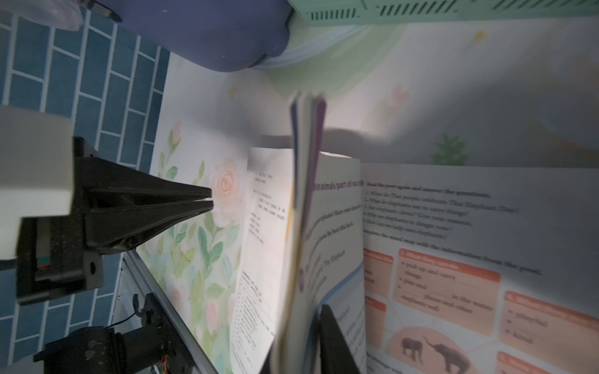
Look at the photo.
Would the book at (x=448, y=260) be in the half of this photo touching the neighbouring image if the neighbour went on the right?
Answer: yes
Would packing the book at (x=448, y=260) away shrink the tally of items left of the gripper in the camera's view?
Answer: no
